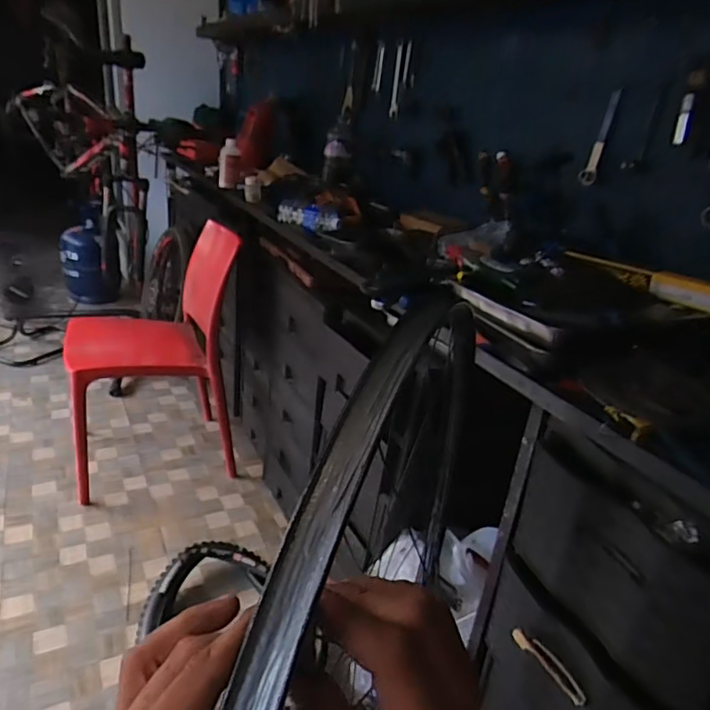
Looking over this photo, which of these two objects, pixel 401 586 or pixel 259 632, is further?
pixel 401 586

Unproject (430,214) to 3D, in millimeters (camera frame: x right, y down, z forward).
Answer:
(209, -389, 1532)

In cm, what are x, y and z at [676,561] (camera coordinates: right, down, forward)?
(34.4, 22.1, 59.1)

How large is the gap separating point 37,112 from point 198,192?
78.5 centimetres

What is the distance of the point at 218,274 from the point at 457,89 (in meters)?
0.853

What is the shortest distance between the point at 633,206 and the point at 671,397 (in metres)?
0.468

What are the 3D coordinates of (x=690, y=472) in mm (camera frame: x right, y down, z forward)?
(362, 127, 597)

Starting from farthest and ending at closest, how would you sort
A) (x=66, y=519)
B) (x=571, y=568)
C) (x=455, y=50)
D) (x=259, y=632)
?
1. (x=66, y=519)
2. (x=455, y=50)
3. (x=571, y=568)
4. (x=259, y=632)

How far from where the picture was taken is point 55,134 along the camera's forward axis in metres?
2.422

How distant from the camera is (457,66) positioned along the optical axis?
1.400 metres

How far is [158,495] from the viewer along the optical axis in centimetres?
176.2

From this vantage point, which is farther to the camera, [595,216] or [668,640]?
[595,216]

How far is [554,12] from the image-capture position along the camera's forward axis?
1186mm

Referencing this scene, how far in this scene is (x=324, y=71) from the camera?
1.970m

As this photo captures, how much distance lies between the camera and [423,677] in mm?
245

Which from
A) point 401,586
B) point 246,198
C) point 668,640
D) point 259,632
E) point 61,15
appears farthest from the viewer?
point 61,15

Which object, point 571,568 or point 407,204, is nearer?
point 571,568

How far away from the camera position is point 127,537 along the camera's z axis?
159.3cm

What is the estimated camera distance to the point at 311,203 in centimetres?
153.3

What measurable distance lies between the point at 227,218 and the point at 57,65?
0.872 meters

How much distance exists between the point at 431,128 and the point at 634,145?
626 mm

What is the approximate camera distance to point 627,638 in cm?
65.5

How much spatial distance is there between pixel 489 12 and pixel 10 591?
6.024ft
